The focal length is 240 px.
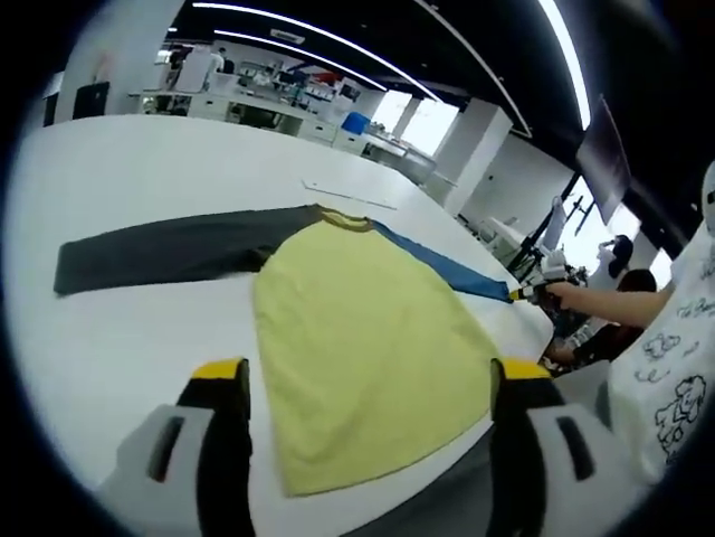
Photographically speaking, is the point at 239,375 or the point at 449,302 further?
the point at 449,302

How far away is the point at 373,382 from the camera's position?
0.219 m

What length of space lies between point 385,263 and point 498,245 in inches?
99.24

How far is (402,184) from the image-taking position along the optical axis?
1.081 metres

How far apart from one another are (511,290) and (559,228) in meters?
0.543

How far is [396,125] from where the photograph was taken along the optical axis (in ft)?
19.802

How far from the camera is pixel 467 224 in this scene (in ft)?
15.758

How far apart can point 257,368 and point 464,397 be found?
0.798 feet

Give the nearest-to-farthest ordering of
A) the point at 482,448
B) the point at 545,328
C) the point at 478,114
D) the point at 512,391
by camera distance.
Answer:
1. the point at 512,391
2. the point at 482,448
3. the point at 545,328
4. the point at 478,114

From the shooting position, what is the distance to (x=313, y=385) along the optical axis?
0.616 ft

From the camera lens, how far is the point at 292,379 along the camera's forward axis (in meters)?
0.183

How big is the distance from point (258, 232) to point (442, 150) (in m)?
5.049

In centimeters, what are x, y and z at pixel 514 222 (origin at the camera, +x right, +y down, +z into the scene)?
(224.9, -61.9, 308.1)

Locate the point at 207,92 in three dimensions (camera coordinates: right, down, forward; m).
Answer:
(-1.497, -1.581, 1.359)

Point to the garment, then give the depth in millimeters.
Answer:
(358, 336), 258 millimeters

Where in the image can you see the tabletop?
(134, 336)

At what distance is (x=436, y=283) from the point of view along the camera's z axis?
44.0 cm

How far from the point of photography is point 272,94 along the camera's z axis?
285.6 centimetres

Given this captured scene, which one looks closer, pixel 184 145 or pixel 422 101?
pixel 184 145
